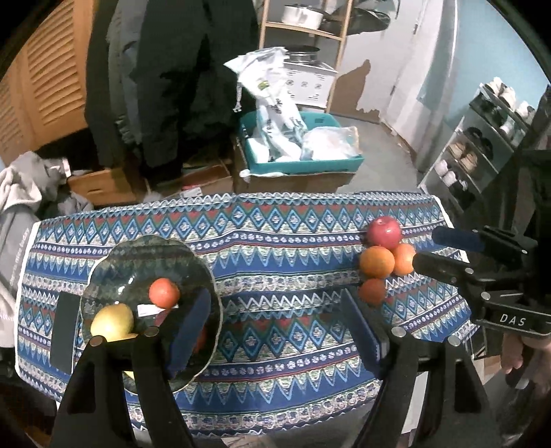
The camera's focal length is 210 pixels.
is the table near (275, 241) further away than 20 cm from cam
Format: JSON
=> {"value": true}
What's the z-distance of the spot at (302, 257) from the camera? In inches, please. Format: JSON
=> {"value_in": 14.3}
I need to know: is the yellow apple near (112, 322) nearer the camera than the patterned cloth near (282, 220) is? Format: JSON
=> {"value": true}
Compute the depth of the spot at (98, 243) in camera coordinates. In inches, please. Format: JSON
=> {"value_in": 12.3}
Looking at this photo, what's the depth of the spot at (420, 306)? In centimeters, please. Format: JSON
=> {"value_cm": 33.9}
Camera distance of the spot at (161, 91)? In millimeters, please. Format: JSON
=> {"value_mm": 351}
